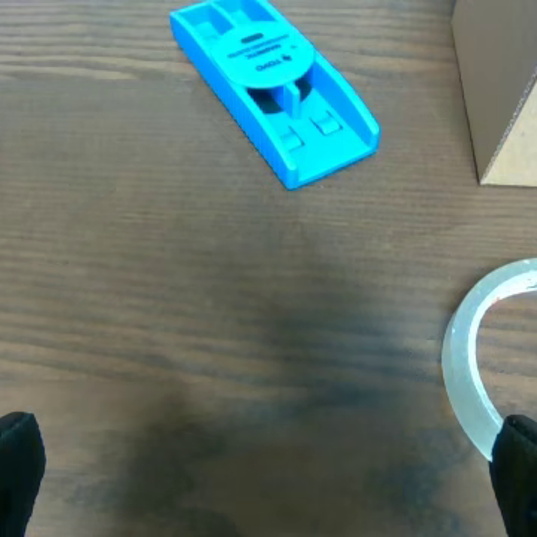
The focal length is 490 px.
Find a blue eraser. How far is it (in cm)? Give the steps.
Location: (297, 109)
Edge pixels: (232, 113), (315, 50)
Apparent size = sqrt((315 - 232)^2 + (113 - 50)^2) = 104 px
Real size ≈ 5.3 cm
Distance from the camera = focal length * real size / apparent size = 490 * 5.3 / 104 = 25.0 cm
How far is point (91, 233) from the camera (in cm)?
22.6
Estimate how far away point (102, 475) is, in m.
0.172
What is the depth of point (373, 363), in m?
0.189
